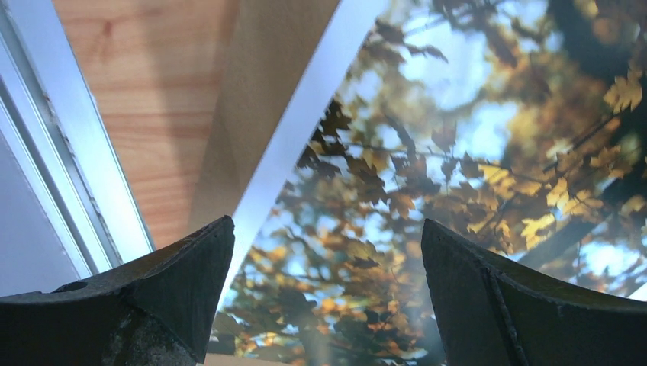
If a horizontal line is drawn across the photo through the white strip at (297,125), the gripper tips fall below it.
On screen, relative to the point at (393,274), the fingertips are higher.
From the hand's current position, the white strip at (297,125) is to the left.
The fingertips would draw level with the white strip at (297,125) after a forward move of 0.04 m.
